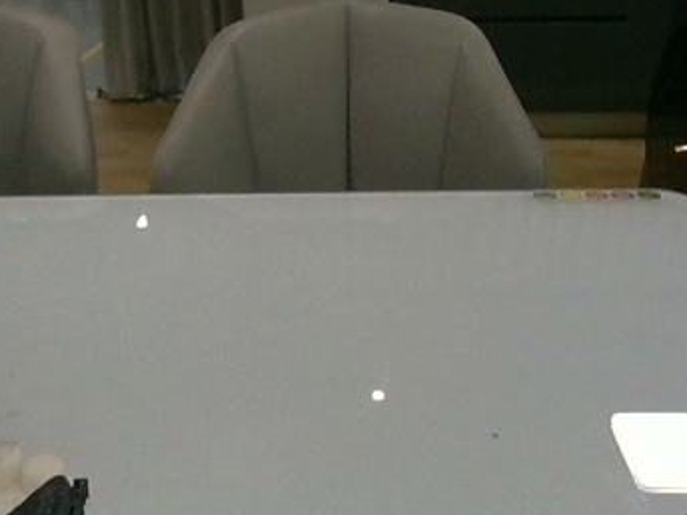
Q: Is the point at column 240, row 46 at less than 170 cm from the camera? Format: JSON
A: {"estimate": true}
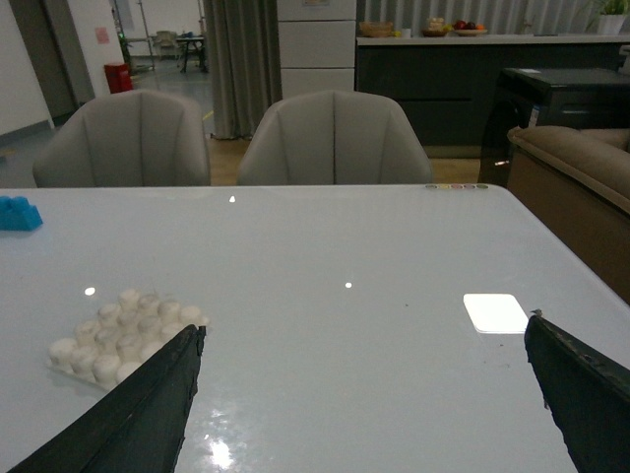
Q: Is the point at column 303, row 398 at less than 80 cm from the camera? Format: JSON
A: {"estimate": true}
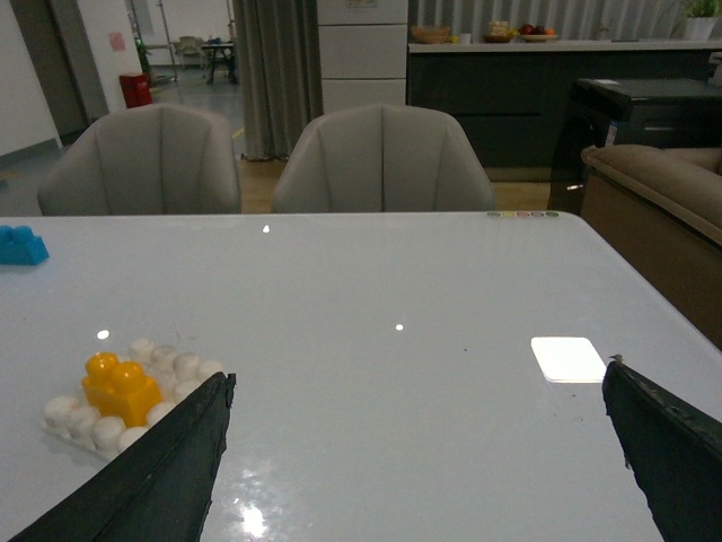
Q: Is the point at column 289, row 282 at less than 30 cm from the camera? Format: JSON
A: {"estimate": false}
